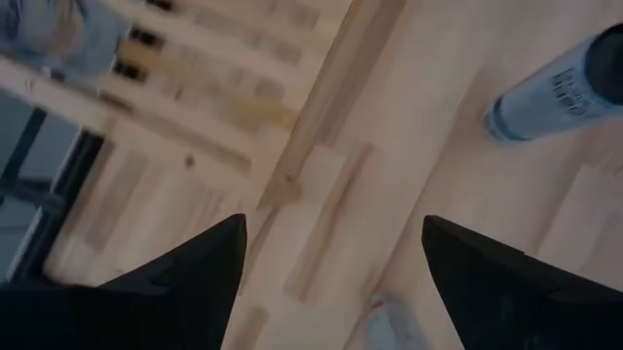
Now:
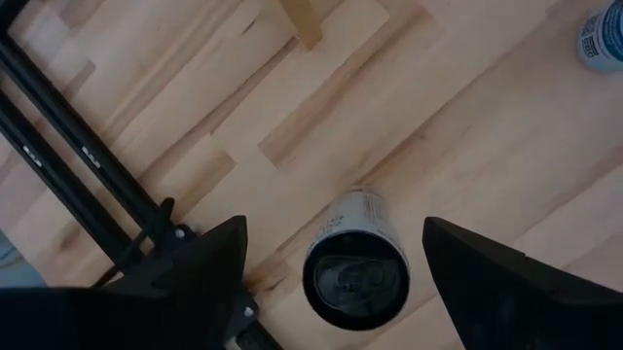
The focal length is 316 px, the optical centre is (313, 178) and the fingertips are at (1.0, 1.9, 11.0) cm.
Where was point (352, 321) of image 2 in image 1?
out of view
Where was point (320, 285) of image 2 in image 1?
out of view
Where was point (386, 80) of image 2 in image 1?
[363, 203]
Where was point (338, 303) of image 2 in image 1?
out of view
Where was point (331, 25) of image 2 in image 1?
[305, 179]
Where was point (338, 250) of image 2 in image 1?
out of view
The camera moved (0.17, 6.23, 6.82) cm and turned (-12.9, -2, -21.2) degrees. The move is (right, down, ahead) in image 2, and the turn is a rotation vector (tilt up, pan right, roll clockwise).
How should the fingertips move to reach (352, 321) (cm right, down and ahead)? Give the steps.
Same point in image 1: out of view, so can't triangulate
Estimated depth: about 16.5 cm
Right of the camera = (x - centre x) * depth / focal length = (352 - 313) * 16.5 / 316 = 2.0 cm
Down from the camera = (y - centre y) * depth / focal length = (321 - 178) * 16.5 / 316 = 7.5 cm
From the fingertips = (right, down, depth) - fingertips = (2.0, 7.5, 16.5) - (1.0, 1.9, 11.0) = (1.0, 5.6, 5.5) cm
Between the fingers? no
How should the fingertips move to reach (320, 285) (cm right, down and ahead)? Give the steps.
Same point in image 1: out of view, so can't triangulate
Estimated depth: about 16.6 cm
Right of the camera = (x - centre x) * depth / focal length = (320 - 313) * 16.6 / 316 = 0.4 cm
Down from the camera = (y - centre y) * depth / focal length = (285 - 178) * 16.6 / 316 = 5.6 cm
From the fingertips = (right, down, depth) - fingertips = (0.4, 5.6, 16.6) - (1.0, 1.9, 11.0) = (-0.6, 3.7, 5.6) cm
Between the fingers? no
